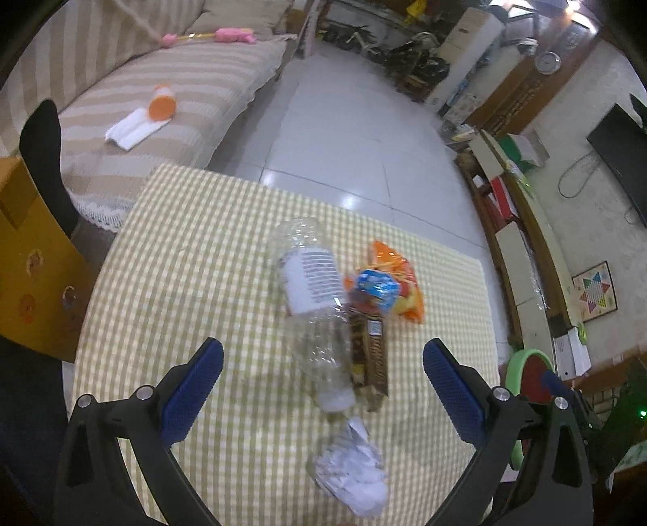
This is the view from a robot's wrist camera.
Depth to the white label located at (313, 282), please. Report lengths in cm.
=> 19.5 cm
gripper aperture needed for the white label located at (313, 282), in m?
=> 0.047 m
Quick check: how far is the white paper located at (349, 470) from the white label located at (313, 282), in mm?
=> 156 mm
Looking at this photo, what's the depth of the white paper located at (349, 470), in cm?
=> 14.8 cm
